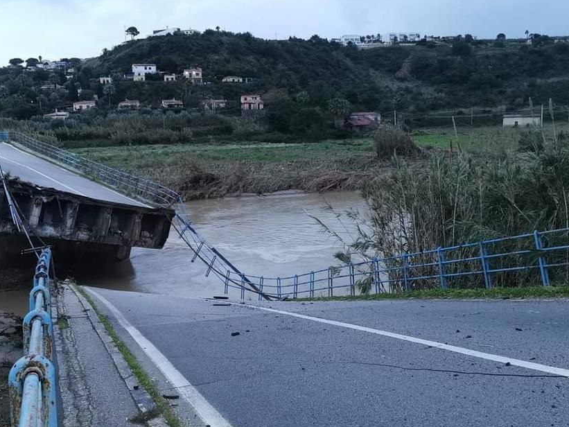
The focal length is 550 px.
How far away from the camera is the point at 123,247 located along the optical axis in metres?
23.6

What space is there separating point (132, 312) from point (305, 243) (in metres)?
16.6

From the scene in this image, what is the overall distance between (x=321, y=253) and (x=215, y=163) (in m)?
28.2

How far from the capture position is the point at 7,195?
1709 centimetres

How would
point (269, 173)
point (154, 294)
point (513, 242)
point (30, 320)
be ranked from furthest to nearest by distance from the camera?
point (269, 173), point (154, 294), point (513, 242), point (30, 320)

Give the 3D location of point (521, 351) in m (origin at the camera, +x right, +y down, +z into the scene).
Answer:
(2.43, 1.42, 5.80)

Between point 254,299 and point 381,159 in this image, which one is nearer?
point 254,299

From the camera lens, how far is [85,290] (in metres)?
13.9

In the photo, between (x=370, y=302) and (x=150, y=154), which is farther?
(x=150, y=154)

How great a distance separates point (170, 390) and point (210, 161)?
4724 cm

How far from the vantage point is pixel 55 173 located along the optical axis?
29.6 metres

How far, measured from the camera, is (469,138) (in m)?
15.2

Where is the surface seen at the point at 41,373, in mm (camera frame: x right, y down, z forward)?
(-1278, 845, 2878)

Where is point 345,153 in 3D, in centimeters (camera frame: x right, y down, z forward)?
(646, -638, 5856)

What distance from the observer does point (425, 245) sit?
1299 centimetres

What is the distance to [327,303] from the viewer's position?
11464 mm

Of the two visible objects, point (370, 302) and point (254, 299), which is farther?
point (254, 299)

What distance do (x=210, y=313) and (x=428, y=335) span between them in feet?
15.4

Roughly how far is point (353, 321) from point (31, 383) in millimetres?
6012

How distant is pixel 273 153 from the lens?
6210 centimetres

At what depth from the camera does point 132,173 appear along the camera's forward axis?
47.2m

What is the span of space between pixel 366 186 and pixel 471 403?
10.7m

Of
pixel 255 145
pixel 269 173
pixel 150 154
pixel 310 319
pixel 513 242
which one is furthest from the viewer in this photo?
pixel 255 145
